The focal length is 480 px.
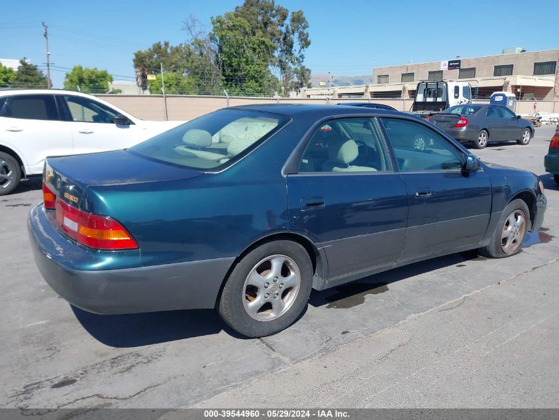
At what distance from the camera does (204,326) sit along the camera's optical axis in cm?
358

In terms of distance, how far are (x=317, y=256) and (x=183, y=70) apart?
31605 millimetres

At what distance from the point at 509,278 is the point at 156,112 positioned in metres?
17.0

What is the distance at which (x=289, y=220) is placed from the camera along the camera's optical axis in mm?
3225

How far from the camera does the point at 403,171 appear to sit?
4046 mm

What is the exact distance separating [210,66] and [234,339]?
29666 millimetres

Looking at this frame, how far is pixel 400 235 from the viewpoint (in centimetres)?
395

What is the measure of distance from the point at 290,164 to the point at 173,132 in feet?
4.36

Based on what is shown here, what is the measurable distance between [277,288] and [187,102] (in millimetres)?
17628

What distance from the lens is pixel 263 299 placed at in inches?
130

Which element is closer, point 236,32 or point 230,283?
point 230,283

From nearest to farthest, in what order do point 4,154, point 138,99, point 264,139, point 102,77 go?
point 264,139 < point 4,154 < point 138,99 < point 102,77

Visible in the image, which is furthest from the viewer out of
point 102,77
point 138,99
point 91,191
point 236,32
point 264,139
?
point 102,77

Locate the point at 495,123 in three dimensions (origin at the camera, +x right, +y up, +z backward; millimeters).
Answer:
(7439, 2961, -16432)

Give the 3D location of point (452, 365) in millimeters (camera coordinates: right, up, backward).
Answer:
(1134, -1019, -3140)

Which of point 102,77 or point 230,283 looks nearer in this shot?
point 230,283

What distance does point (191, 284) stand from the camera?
2.94 m

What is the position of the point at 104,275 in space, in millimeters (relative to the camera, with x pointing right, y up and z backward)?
(-981, -365, -2688)

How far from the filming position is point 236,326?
3.22 metres

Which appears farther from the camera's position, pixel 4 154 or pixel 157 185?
pixel 4 154

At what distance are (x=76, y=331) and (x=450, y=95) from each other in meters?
22.8

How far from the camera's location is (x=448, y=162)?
4.49 metres

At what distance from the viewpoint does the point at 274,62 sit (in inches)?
1730
